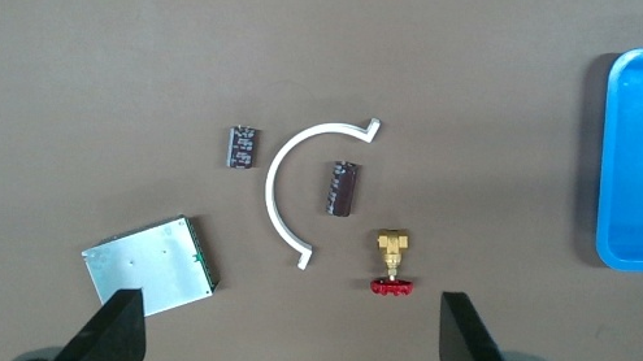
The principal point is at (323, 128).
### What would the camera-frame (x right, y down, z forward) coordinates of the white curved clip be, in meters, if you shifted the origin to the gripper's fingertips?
(0.014, -0.062, 0.425)

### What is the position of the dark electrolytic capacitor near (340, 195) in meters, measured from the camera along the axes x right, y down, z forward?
(0.020, 0.078, 0.592)

